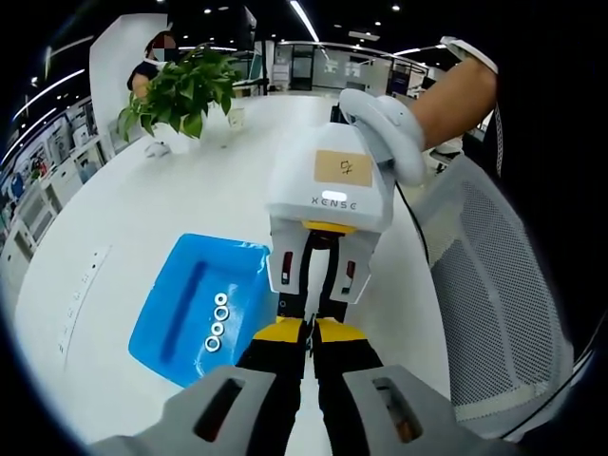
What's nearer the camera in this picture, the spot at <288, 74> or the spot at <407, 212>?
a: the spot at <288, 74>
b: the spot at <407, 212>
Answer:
b: the spot at <407, 212>
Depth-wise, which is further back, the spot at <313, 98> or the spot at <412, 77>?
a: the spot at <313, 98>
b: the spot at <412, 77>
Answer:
b: the spot at <412, 77>
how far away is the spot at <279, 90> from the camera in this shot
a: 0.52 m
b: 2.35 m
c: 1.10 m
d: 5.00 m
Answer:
d: 5.00 m
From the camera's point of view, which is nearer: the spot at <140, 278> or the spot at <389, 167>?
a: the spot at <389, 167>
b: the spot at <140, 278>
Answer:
a: the spot at <389, 167>
